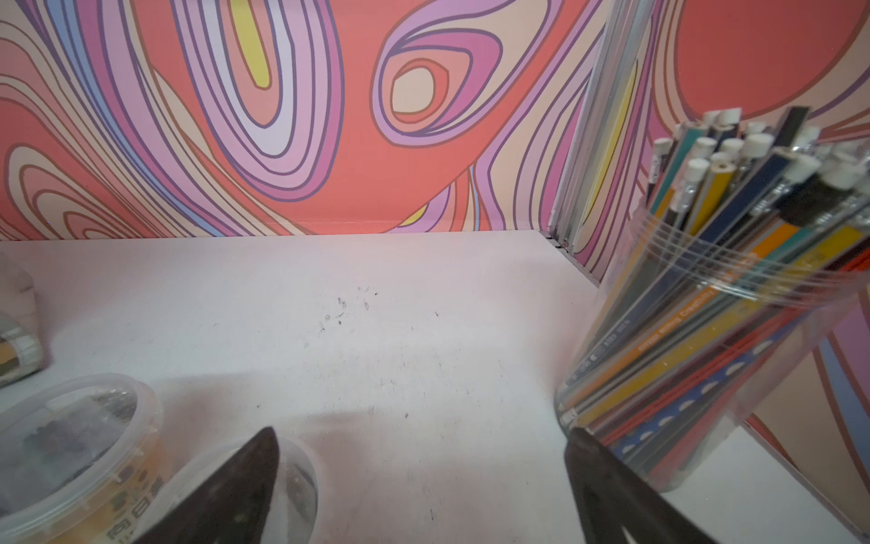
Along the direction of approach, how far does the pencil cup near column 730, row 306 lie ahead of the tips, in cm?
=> 4.9 centimeters from the fingertips.
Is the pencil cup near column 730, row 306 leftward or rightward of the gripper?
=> Looks like right.
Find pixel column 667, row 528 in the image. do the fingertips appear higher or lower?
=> The fingertips are higher in the image.
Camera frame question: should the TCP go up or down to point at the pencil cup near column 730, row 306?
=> Up in the wrist-cam view.
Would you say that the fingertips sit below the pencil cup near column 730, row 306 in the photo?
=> Yes.
